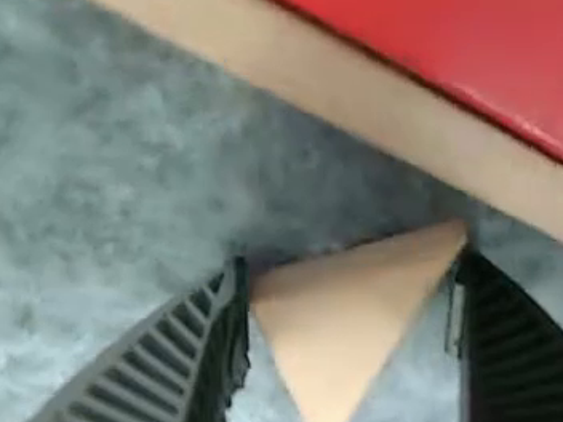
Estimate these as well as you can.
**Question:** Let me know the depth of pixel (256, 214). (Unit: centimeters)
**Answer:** 12.1 centimeters

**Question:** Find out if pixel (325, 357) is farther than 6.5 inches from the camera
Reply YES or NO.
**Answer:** NO

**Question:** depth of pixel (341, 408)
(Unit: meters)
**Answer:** 0.129 meters

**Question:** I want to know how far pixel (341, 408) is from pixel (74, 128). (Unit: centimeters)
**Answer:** 6.6 centimeters

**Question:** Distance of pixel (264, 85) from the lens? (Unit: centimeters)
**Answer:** 9.7 centimeters

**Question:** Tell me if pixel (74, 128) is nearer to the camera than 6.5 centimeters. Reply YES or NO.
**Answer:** NO

